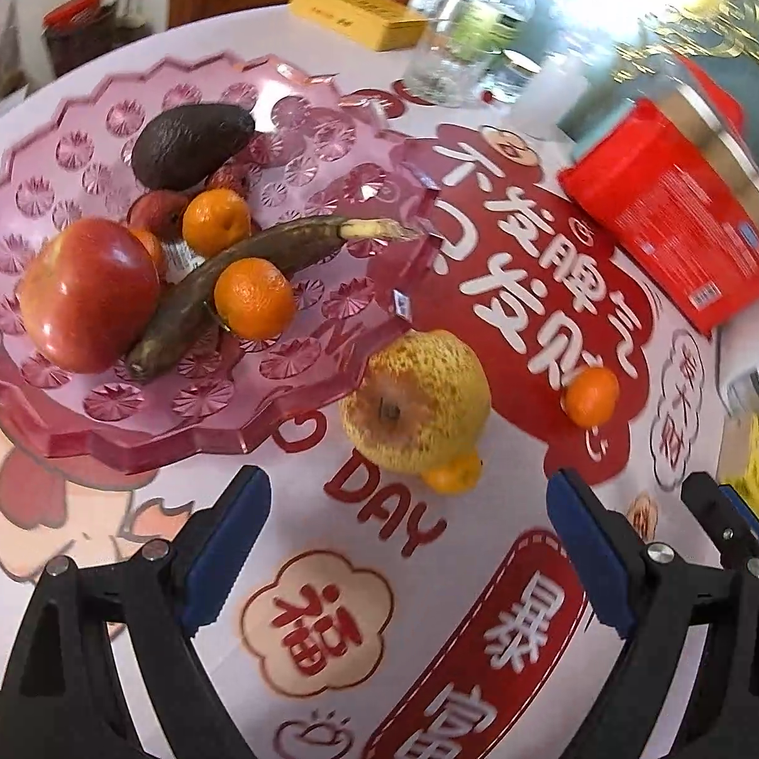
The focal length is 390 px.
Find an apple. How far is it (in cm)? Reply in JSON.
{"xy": [86, 294], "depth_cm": 10.6}
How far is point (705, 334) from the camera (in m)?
0.403
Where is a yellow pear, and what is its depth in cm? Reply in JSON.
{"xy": [416, 401], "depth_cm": 16.0}
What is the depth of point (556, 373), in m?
0.281
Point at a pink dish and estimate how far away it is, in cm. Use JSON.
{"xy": [92, 426], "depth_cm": 10.9}
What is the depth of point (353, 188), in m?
0.219
